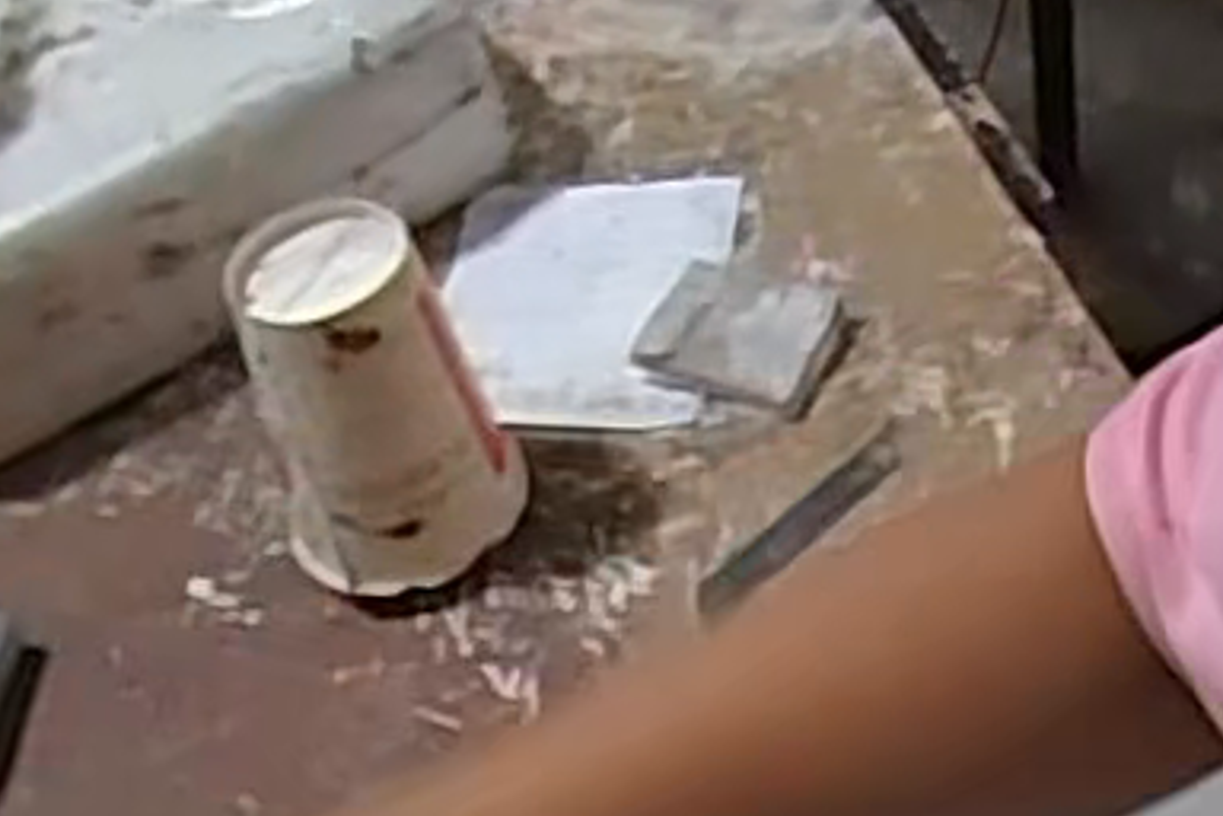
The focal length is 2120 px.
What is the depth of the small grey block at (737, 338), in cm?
81.4
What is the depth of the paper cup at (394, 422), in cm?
74.7
